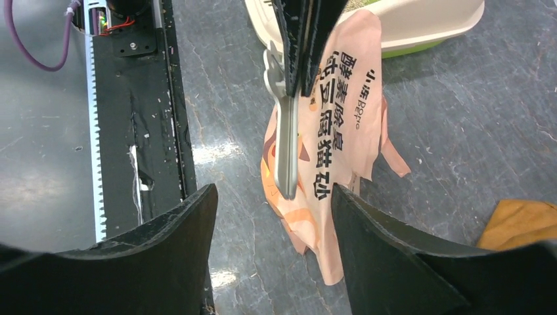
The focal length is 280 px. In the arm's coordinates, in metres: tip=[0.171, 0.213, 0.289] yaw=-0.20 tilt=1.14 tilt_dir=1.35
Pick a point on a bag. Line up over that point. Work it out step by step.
Bag: pixel (343, 136)
Going straight down, the gripper lands at: (273, 191)
Gap right in the image ≈ 0.079 m
Gap up in the image ≈ 0.076 m
Image right, in the arm's axes = (cos(yaw), sin(yaw)) = (cos(-0.20), sin(-0.20)) = (0.980, -0.199)
Image up, in the arm's axes = (-sin(yaw), cos(yaw)) = (0.199, 0.980)
Move = gap right × image right + gap up × image up = 0.079 × (0.980, -0.199) + 0.076 × (0.199, 0.980) = (0.093, 0.059) m
New position = tip + move = (0.171, 0.213) + (0.093, 0.059) = (0.264, 0.272) m
Distance to move = √(0.093² + 0.059²) = 0.110 m
Lined up to begin with (within 0.02 m)? 0.110 ≥ 0.02, so no
